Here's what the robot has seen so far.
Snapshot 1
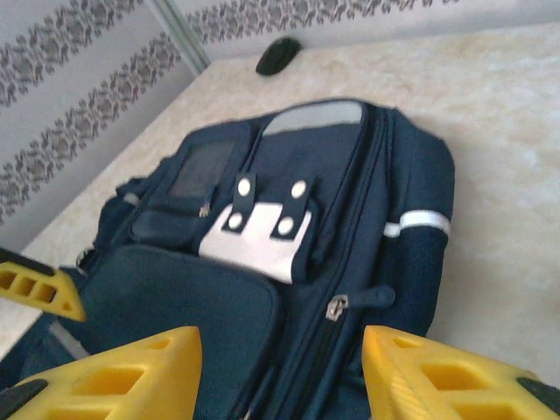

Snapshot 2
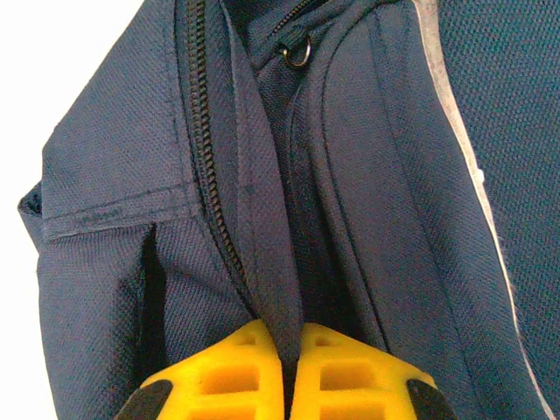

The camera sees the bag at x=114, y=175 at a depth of 4 inches.
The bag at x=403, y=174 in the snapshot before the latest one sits 10 inches from the camera.
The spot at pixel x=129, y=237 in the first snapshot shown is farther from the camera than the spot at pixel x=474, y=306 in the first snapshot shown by 7 inches.
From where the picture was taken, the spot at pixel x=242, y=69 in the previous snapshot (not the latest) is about 27 inches away.
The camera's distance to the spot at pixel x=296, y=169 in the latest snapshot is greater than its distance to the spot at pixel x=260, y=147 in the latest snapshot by 1 inch.
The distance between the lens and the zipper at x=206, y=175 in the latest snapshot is 3 inches.
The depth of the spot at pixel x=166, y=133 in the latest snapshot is 3 inches.
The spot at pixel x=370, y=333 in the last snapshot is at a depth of 4 inches.
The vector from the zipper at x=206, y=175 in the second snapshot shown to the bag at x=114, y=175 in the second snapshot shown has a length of 1 inch.
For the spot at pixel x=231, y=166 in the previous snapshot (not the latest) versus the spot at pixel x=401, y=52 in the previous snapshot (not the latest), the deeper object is the spot at pixel x=401, y=52 in the previous snapshot (not the latest).
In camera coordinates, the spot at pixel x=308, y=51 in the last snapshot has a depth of 4 inches.
